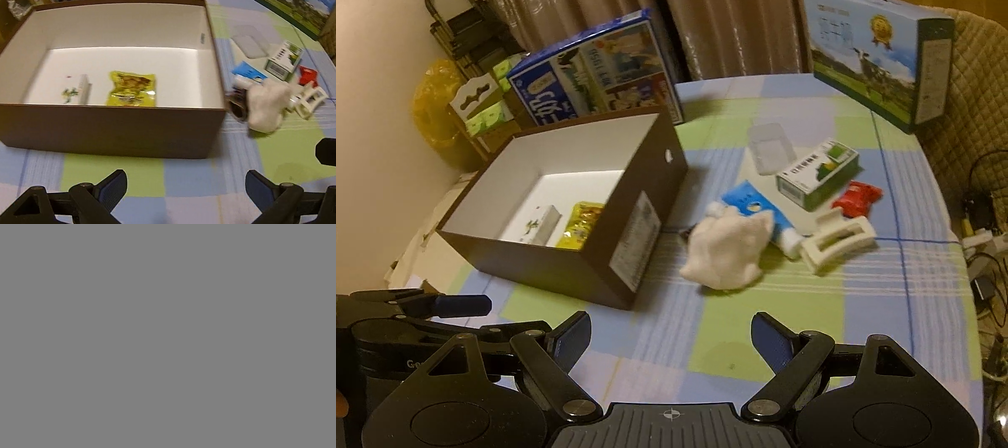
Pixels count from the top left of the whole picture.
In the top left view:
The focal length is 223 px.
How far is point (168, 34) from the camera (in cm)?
41.3
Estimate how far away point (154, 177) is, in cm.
29.0
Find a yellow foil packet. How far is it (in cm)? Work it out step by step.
Pixel: (131, 89)
Edges: (113, 88), (155, 90)
Size in the image = sqrt((155 - 113)**2 + (90 - 88)**2) = 42 px
Physical size ~ 6.8 cm
Distance = focal length * physical size / size in the image = 223 * 6.8 / 42 = 36.1 cm
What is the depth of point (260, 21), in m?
0.560
